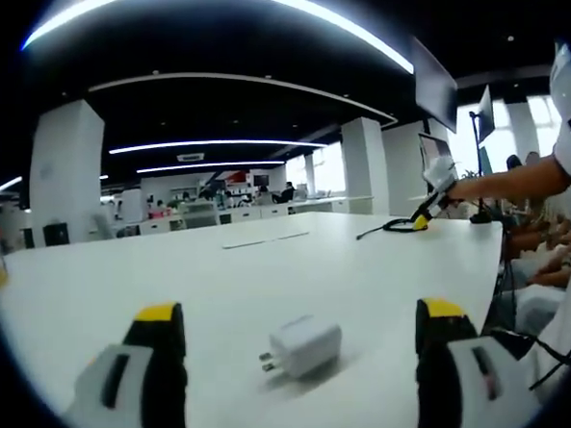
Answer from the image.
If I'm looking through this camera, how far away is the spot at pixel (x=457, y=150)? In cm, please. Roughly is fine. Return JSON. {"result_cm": 309}
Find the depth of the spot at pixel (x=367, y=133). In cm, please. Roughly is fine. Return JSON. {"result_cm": 435}
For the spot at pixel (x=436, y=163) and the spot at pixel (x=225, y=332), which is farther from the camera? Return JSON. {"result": "spot at pixel (x=436, y=163)"}
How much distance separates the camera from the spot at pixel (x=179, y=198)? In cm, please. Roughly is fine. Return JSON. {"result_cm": 609}
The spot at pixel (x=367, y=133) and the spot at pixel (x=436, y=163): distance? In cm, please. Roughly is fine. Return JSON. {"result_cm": 462}
